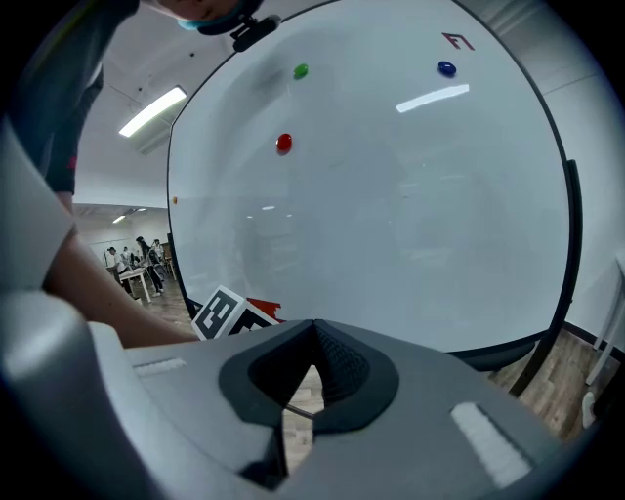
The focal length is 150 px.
Determine whether the spot at (329,192) is positioned at a distance of less than 100mm from the camera.
1: No
2: Yes
1
What's farther from the viewpoint: the spot at (290,314) or the red magnet located at (285,142)?
1: the red magnet located at (285,142)
2: the spot at (290,314)
2
Tell me the distance from the camera to the spot at (240,161).
1: 169mm
2: 277mm
2
is the spot at (436,173) more distant from the lens than the spot at (258,337)
1: No
2: Yes
2
How far does the camera sit from the spot at (379,180)?
1: 838mm
2: 383mm
3: 1835mm
4: 175mm
4
